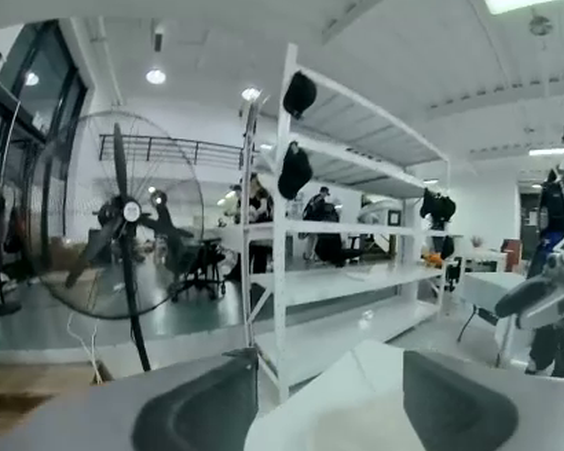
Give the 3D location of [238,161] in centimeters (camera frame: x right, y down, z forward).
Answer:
(-144.7, -210.0, 694.1)

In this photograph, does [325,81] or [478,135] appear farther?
[478,135]

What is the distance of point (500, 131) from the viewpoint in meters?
2.25

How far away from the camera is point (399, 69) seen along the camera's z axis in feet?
6.21

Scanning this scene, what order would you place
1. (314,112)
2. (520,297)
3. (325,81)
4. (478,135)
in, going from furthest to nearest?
(478,135) > (314,112) > (325,81) > (520,297)

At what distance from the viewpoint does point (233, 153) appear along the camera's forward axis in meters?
6.84

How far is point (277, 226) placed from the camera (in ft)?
3.13

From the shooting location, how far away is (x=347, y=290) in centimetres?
115.3

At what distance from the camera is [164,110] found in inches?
225.75

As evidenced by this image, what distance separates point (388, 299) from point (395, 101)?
2640mm

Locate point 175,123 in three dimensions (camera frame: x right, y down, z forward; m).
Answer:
(-3.227, -3.052, 5.913)

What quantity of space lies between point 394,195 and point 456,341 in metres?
1.67

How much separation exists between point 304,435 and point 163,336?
4.923 feet

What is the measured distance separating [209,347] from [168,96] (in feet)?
22.51

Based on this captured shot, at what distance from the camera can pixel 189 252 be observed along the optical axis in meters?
0.99

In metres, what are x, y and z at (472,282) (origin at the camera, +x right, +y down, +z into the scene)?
(1.497, 0.422, 1.170)

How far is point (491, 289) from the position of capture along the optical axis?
3.082ft

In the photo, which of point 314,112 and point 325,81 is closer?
point 325,81

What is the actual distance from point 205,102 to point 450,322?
303.21 inches

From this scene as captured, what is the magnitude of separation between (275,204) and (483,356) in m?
2.01

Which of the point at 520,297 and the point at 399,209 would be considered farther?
the point at 399,209

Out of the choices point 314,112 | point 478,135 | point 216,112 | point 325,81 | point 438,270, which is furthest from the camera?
point 216,112

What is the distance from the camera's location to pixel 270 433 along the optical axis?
0.18 metres
